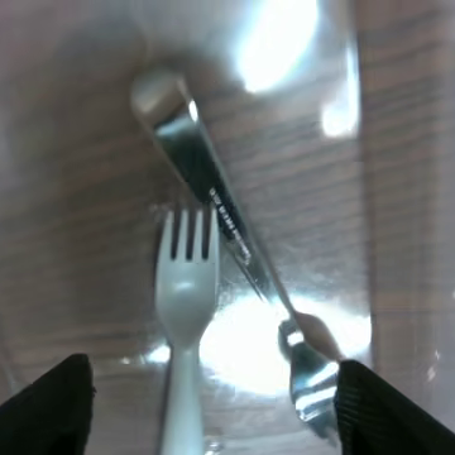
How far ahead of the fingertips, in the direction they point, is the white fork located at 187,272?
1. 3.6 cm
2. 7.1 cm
2. 7.1 cm
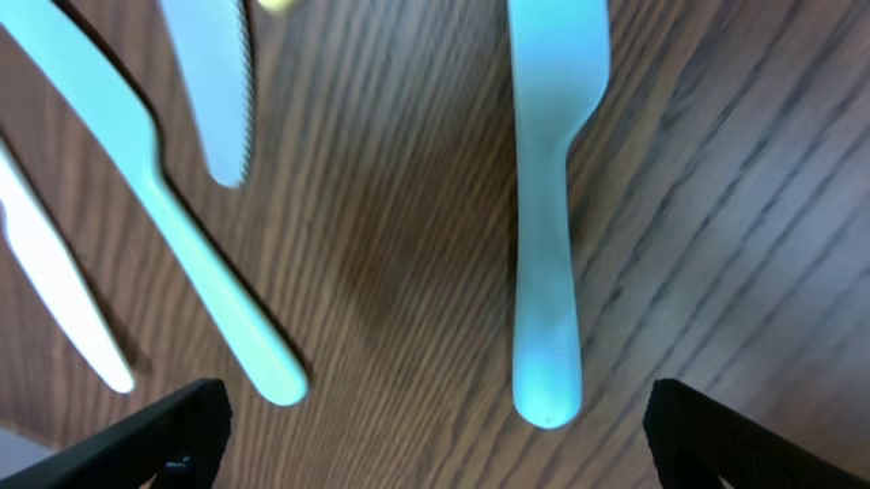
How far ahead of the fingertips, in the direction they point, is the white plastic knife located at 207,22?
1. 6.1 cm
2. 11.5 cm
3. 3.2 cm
1. 6.1 cm
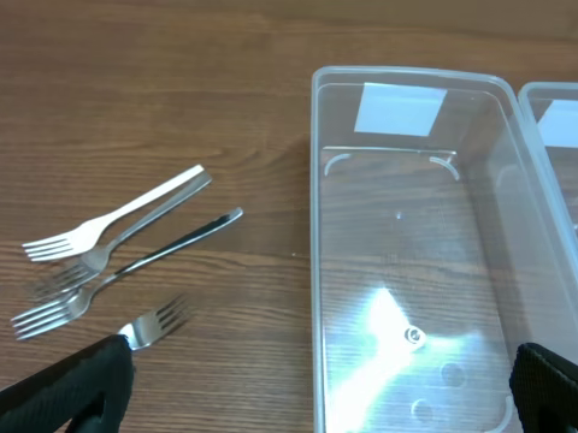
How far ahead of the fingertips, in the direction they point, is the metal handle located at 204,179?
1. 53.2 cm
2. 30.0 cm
2. 30.0 cm
